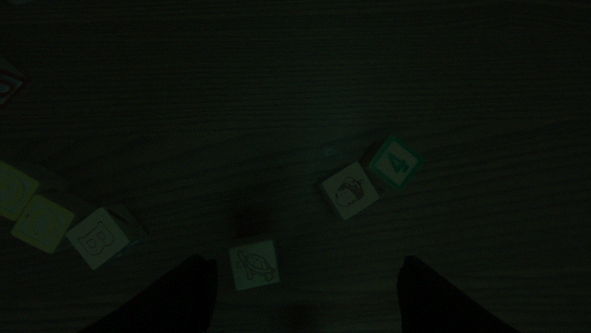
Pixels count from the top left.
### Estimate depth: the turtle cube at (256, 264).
Approximately 200 mm.

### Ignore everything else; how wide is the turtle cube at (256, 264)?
Approximately 31 mm.

